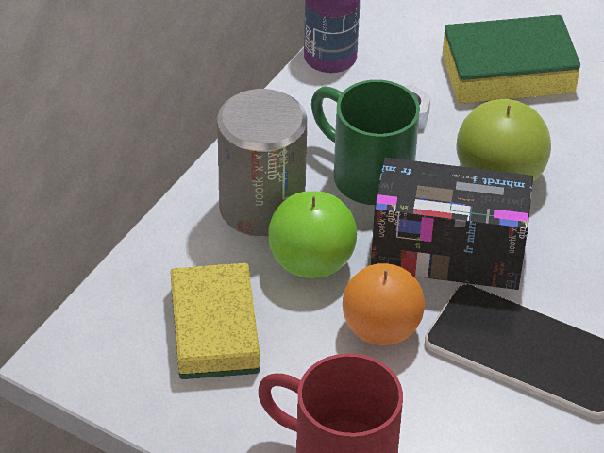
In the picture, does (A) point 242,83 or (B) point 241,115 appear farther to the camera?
(A) point 242,83

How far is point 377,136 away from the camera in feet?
5.130

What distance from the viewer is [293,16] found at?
7.509ft

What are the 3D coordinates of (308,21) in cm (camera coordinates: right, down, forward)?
(0.6, -18.8, 171.2)

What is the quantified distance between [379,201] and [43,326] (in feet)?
0.956

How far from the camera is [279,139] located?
1519 mm

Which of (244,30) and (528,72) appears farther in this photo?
(244,30)

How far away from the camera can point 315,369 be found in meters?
1.394

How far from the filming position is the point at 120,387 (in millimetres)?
1480

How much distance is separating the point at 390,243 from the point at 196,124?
2.206 ft

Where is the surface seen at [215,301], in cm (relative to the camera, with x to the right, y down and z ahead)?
(-7.0, 6.0, 150.9)

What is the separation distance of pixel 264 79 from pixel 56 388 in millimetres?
881

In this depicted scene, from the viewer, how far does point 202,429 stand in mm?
1453

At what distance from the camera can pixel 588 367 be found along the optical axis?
4.895 ft

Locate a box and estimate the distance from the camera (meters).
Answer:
(452,222), 1.512 meters

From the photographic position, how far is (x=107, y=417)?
1459 mm

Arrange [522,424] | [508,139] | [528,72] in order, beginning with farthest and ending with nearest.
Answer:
1. [528,72]
2. [508,139]
3. [522,424]

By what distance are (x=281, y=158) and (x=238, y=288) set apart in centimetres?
11.2

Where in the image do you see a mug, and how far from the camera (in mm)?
(365, 148), 1576 mm
